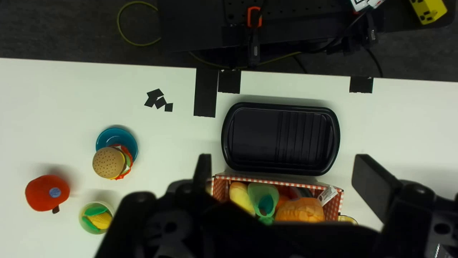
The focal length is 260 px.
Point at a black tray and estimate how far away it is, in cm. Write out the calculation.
Location: (280, 138)
Endpoints: (221, 135), (339, 143)
Size in the image = √((339 − 221)² + (143 − 135)²) = 118 px
Real size ≈ 25.9 cm
Distance = focal length × real size / size in the image = 260 × 25.9 / 118 = 57.1 cm
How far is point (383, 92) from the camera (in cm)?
58.3
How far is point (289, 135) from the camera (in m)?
0.599
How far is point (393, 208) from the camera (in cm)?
9.5
